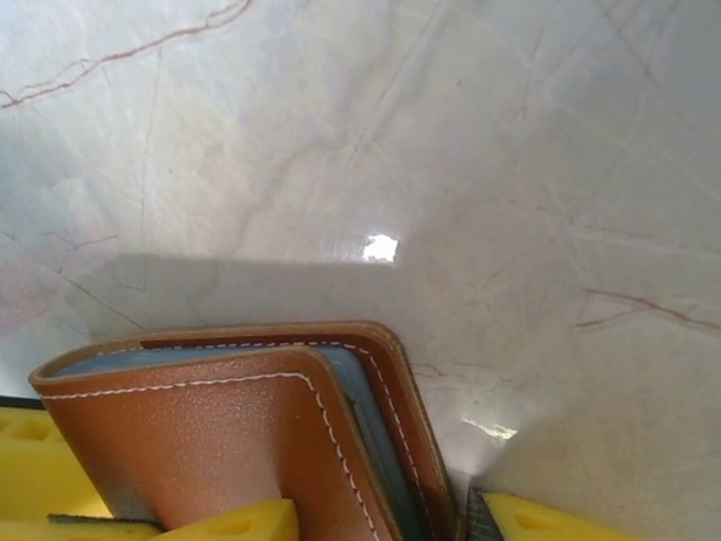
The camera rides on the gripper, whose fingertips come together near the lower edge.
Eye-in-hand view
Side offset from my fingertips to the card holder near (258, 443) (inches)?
left by 0.8
